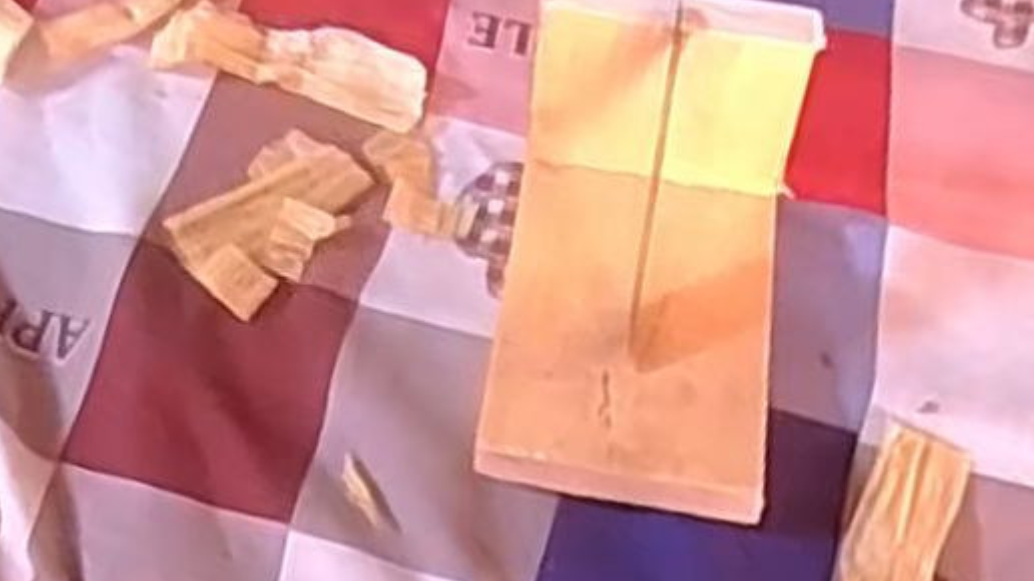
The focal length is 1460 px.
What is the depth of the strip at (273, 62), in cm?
49.5
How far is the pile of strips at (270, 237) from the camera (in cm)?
46.3
